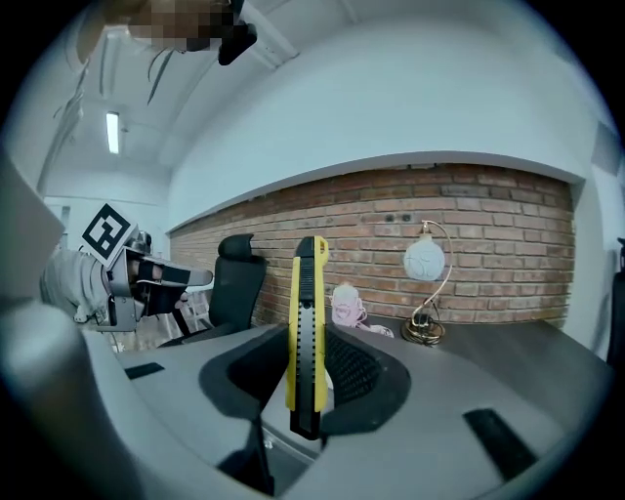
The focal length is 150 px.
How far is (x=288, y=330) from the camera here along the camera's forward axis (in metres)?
0.104

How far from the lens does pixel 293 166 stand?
680 millimetres

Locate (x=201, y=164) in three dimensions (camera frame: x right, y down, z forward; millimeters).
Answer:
(-1288, -1060, 1390)

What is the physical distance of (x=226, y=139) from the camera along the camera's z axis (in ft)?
3.592

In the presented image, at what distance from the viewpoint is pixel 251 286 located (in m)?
0.800

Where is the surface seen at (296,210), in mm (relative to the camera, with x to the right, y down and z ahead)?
(-73, -246, 841)

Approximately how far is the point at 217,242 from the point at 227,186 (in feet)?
1.990

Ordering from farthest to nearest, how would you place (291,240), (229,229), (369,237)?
(229,229) → (291,240) → (369,237)

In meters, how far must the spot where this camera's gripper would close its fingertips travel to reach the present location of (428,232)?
0.496

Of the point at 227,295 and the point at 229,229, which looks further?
the point at 229,229

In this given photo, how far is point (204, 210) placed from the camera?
1.246 metres

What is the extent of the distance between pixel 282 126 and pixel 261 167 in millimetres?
287

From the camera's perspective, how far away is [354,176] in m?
0.664

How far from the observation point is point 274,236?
93.1 centimetres

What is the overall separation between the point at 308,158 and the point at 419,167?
1.680 ft

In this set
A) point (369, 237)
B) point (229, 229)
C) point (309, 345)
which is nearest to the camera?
point (309, 345)

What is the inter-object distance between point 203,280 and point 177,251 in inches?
127.02

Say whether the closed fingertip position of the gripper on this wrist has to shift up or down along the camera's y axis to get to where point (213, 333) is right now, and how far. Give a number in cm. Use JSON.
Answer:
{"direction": "down", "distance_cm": 25.7}

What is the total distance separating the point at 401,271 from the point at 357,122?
0.678 m

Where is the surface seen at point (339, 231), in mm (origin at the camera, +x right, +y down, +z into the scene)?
(149, -101, 710)

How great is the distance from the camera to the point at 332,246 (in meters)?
0.728

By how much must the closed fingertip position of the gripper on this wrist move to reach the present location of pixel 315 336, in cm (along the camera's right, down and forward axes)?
(1.2, 1.2, -0.2)

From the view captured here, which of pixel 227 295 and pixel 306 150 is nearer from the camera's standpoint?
pixel 306 150

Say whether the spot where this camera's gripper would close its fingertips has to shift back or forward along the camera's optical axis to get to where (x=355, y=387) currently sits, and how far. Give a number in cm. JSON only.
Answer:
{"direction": "back", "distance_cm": 4.5}

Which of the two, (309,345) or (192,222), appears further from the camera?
(192,222)

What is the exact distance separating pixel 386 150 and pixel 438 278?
21.56 inches

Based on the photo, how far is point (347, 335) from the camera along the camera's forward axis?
0.085 meters
